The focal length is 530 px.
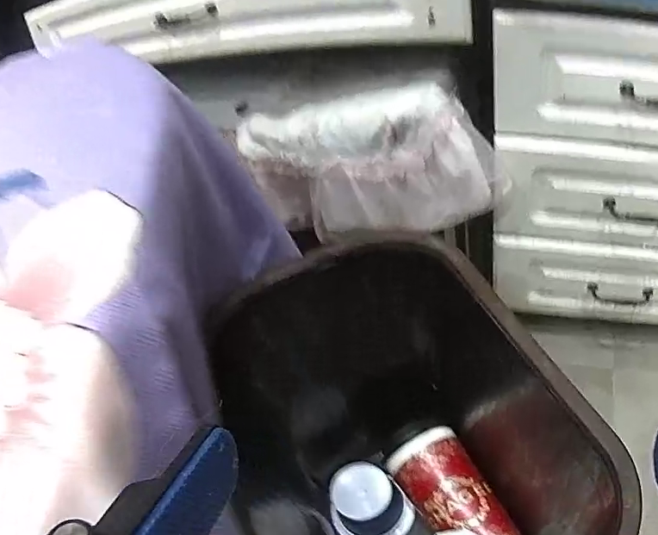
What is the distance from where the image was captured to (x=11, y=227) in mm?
214

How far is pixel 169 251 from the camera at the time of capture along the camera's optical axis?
203 millimetres

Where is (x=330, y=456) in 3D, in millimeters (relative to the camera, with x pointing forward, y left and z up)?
(528, 4, -195)

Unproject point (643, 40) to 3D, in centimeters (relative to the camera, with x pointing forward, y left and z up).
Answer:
(48.9, -34.8, 27.0)

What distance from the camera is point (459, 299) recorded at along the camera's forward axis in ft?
1.200

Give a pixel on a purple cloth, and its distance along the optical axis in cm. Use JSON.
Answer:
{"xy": [116, 180], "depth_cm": 21.5}

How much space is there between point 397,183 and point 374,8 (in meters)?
0.240

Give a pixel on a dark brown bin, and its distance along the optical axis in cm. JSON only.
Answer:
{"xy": [603, 464], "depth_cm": 24.4}

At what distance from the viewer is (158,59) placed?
0.757m

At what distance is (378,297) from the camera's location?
0.423 m

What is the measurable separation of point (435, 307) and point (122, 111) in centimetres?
26.8

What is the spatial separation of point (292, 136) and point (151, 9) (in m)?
0.300

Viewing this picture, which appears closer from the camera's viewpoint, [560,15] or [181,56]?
[560,15]

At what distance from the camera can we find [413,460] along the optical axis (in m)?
0.504

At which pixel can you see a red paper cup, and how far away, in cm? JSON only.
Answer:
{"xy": [456, 494], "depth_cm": 46.1}

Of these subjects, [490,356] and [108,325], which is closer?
[108,325]

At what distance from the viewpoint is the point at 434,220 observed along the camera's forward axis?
74.2 cm

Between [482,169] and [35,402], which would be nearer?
[35,402]

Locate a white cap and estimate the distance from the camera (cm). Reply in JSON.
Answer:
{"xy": [370, 512], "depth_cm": 48.8}

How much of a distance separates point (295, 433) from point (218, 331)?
0.514 feet

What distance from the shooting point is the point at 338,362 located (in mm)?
457
